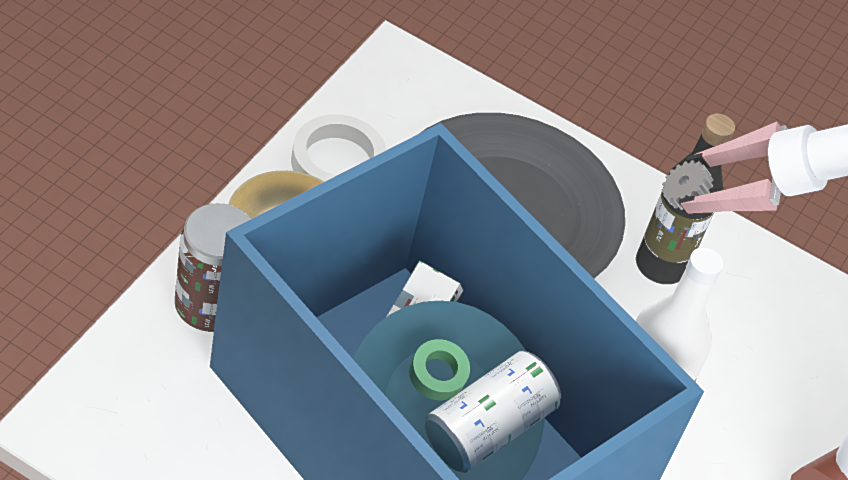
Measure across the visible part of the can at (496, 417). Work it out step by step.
True size: about 6.4 cm
Opposite edges: (473, 383), (512, 439)
Size in pixels = sqrt((512 - 473)^2 + (439 - 383)^2) = 68 px
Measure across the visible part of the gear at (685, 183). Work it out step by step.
True size: about 4.9 cm
Opposite edges: (664, 196), (707, 170)
Size in pixels = sqrt((707 - 664)^2 + (196 - 170)^2) = 50 px
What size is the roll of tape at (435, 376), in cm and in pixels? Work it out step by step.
True size: about 5.9 cm
Opposite edges: (426, 396), (452, 343)
Size in pixels = sqrt((452 - 426)^2 + (396 - 343)^2) = 59 px
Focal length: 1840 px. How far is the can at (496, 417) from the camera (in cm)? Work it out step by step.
Distance from the camera = focal length * true size / size in pixels = 1840 * 6.4 / 68 = 173.2 cm
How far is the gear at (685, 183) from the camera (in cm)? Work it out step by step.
Distance from the camera = focal length * true size / size in pixels = 1840 * 4.9 / 50 = 180.3 cm
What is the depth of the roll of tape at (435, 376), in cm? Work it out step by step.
Distance from the camera = focal length * true size / size in pixels = 1840 * 5.9 / 59 = 184.0 cm
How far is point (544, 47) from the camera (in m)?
3.50
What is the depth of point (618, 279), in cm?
202.1
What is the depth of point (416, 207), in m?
1.89
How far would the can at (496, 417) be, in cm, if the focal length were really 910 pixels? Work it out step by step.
Distance from the camera = focal length * true size / size in pixels = 910 * 6.4 / 68 = 85.6 cm
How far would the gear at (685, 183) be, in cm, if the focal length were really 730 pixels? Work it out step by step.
Distance from the camera = focal length * true size / size in pixels = 730 * 4.9 / 50 = 71.5 cm
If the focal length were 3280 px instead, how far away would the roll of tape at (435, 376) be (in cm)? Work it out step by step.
Distance from the camera = focal length * true size / size in pixels = 3280 * 5.9 / 59 = 328.0 cm
